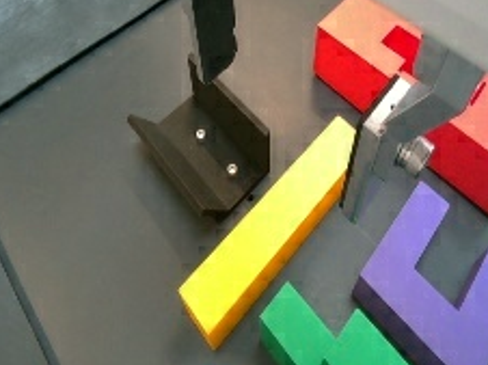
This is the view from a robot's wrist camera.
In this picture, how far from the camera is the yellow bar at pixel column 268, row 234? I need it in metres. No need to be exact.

0.28 m

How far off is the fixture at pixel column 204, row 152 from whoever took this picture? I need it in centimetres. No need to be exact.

36 cm

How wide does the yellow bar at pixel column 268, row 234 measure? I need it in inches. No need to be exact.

2 in

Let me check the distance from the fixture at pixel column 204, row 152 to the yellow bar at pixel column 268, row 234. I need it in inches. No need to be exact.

5 in

